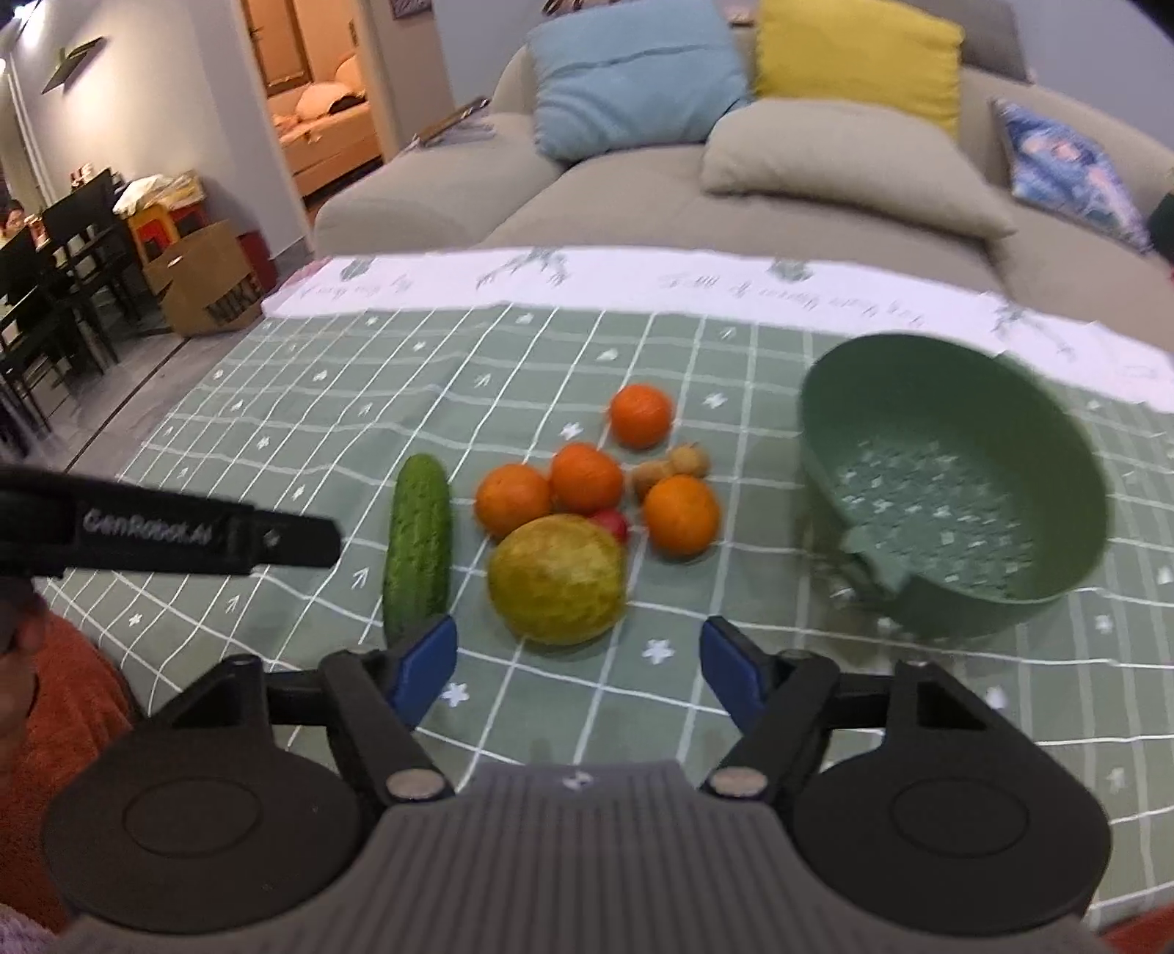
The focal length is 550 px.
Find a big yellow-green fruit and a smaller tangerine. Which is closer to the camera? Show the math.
Big yellow-green fruit: at (556, 574), depth ~ 24.0 cm
Smaller tangerine: at (585, 478), depth ~ 30.7 cm
Depths: 24.0 < 30.7
Answer: big yellow-green fruit
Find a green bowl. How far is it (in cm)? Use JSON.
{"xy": [960, 498], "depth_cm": 29.6}
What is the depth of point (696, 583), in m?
0.29
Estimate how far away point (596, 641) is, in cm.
27.5
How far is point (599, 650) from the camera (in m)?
0.27
